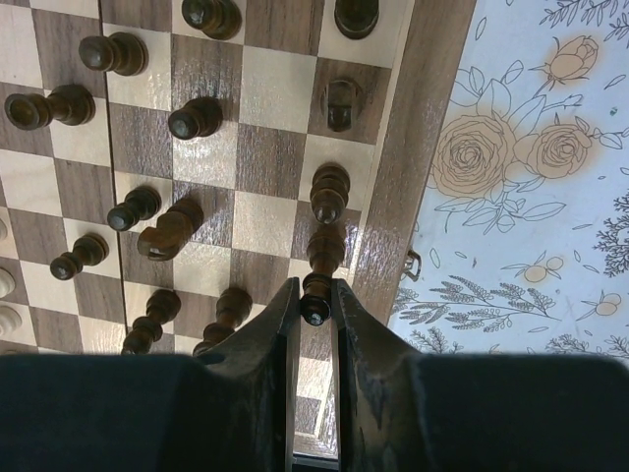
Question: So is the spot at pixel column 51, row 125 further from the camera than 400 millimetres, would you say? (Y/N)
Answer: N

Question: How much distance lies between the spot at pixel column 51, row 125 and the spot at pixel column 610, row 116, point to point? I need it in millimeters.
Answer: about 255 millimetres

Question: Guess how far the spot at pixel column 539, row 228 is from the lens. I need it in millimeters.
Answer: about 199 millimetres

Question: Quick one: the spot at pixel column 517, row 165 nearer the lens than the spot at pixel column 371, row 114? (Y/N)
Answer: N

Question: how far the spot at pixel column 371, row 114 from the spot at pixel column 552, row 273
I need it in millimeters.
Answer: about 137 millimetres

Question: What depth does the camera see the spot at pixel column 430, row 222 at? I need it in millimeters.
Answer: about 203 millimetres

